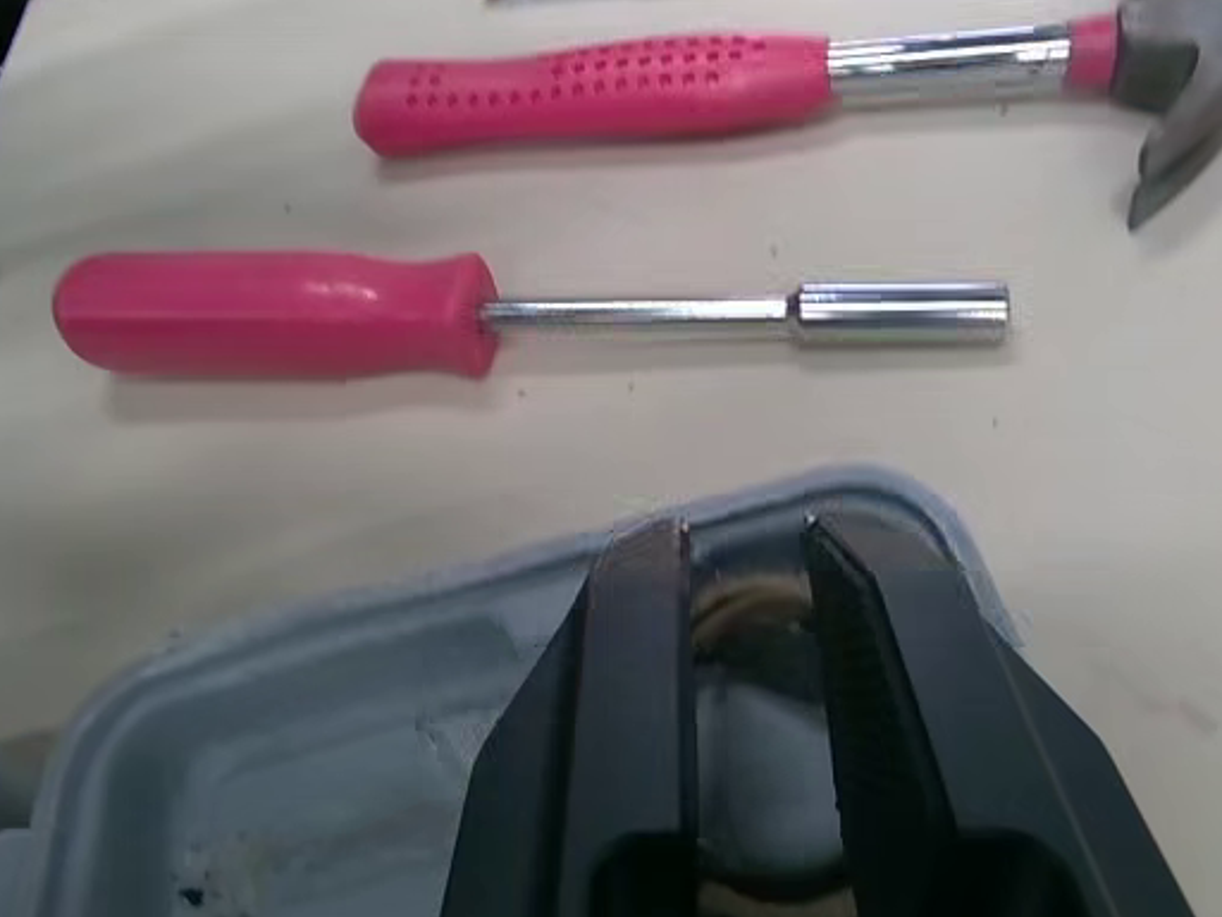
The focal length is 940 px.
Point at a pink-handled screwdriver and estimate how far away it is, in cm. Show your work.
Position in the image: (144, 314)
Endpoints: (56, 315), (1008, 315)
Span in pixels = 1008 − 56 = 952 px
True span ≈ 17.9 cm
Depth = focal length × true span / span in pixels = 940 × 17.9 / 952 = 17.7 cm
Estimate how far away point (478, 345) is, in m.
0.175
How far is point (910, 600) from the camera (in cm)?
7.3
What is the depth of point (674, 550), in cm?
8.5
